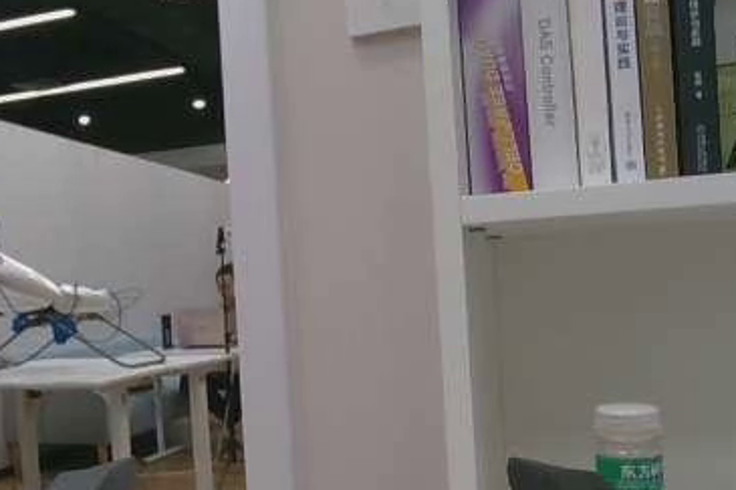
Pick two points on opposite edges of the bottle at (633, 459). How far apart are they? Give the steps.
Actual span ≈ 4.0 cm
Edge pixels: (595, 462), (661, 458)
Span in the image = √((661 − 595)² + (462 − 458)²) = 66 px
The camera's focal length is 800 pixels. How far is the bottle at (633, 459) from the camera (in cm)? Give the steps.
Distance from the camera = focal length × actual span ÷ span in the image = 800 × 4.0 ÷ 66 = 48.5 cm
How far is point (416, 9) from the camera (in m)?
0.751
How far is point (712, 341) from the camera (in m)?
0.672
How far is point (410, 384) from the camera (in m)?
0.764
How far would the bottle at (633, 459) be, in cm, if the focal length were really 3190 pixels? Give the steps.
Distance from the camera = focal length × actual span ÷ span in the image = 3190 × 4.0 ÷ 66 = 193.3 cm
